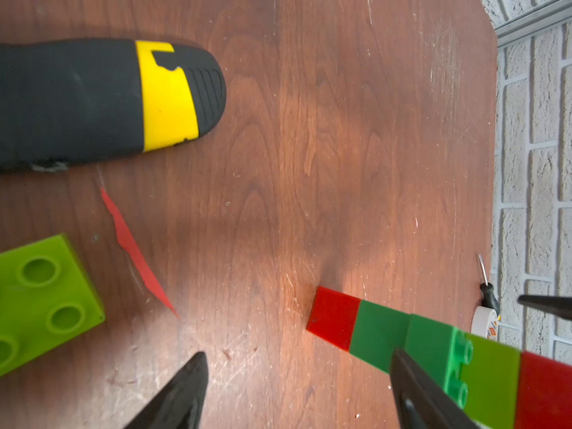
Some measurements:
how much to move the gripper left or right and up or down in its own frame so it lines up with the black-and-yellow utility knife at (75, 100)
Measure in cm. In the end effector's frame, pointing the fingers straight at the black-and-yellow utility knife at (75, 100) calls for a shift of 7.6 centimeters left and 8.5 centimeters up.
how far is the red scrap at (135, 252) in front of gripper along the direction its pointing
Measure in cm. Approximately 2.7 centimeters.
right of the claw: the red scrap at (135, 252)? No.
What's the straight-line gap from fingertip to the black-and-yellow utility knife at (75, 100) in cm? Roughly 11.8 centimeters.
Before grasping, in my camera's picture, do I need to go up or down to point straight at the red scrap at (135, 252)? Go up to aim at the red scrap at (135, 252).
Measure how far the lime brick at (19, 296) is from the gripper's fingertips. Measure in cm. Estimated at 9.3 centimeters.
